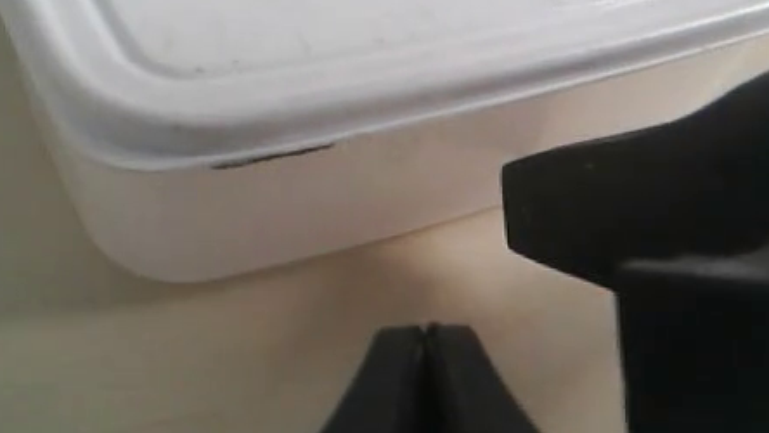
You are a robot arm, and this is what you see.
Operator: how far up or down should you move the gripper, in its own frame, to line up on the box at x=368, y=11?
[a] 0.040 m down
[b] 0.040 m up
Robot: b
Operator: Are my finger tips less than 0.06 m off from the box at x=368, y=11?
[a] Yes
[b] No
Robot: b
